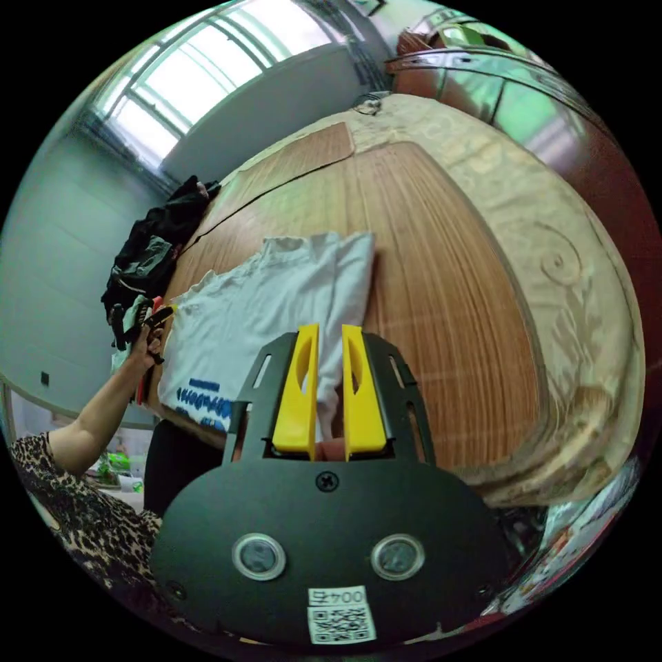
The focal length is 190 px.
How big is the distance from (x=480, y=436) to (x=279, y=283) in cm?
38.3

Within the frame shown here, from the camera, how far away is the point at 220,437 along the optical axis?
299 mm

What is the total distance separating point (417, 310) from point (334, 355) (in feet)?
0.39

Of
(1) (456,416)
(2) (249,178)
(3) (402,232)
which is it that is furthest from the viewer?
(2) (249,178)

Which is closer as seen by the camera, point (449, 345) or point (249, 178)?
point (449, 345)

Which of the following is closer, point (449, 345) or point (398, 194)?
point (449, 345)

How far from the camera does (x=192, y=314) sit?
1.568 ft

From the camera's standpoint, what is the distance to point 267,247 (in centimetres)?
38.7

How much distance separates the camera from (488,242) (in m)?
0.20

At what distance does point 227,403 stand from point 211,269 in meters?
0.42

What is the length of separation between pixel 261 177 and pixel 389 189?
69.9 centimetres

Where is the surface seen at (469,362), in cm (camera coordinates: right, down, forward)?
(14.8, 2.9, 17.9)

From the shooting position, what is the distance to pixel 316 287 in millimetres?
282

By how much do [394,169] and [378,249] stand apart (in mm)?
273

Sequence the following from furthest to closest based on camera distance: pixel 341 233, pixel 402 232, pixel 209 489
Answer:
pixel 341 233
pixel 402 232
pixel 209 489

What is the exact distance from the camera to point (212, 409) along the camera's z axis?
313 millimetres

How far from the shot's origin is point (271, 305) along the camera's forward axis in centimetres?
33.7

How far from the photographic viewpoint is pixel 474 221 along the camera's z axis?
223 mm

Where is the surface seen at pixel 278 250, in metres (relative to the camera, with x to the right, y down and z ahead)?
(-0.115, -0.177, 0.369)

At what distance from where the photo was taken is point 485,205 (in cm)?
21.4

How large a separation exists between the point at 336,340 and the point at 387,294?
0.09 m

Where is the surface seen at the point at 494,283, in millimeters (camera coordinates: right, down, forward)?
(203, -66, 188)
